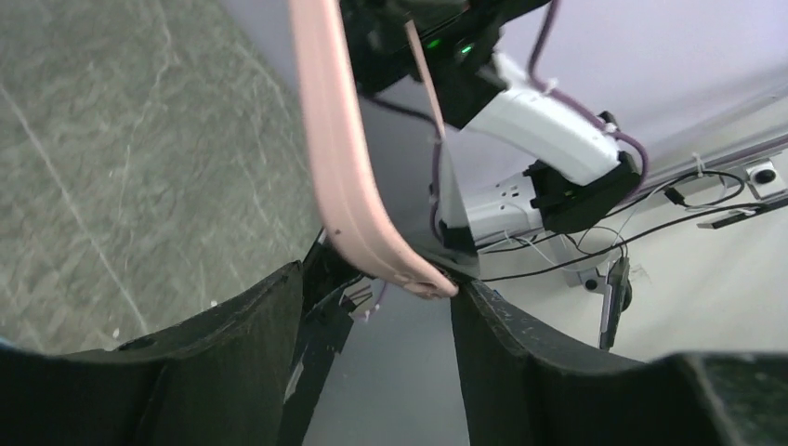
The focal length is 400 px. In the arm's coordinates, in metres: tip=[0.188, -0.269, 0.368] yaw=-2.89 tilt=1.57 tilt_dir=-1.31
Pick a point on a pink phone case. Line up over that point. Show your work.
Pink phone case: pixel (365, 237)
Spot straight below the gripper: (56, 420)
Error right in the picture ≈ -0.052 m, after correcting for the viewing angle (in raw pixels, the point is right of the landing spot)
Error up in the picture ≈ -0.038 m, after correcting for the viewing angle (in raw pixels, the point is above the landing spot)
Picture right, in the arm's axes = (cos(yaw), sin(yaw)) = (cos(-2.89), sin(-2.89)) = (-0.969, -0.249)
Picture up, in the arm's axes = (-sin(yaw), cos(yaw)) = (0.249, -0.969)
Move = error right * picture right + error up * picture up = -0.052 * (-0.969, -0.249) + (-0.038) * (0.249, -0.969) = (0.041, 0.050) m
Goal = tip + move = (0.188, -0.269) + (0.041, 0.050) = (0.229, -0.219) m
Distance to move = sqrt(0.041^2 + 0.050^2) = 0.065 m
Lined up to begin with (within 0.02 m)? 0.065 >= 0.02, so no
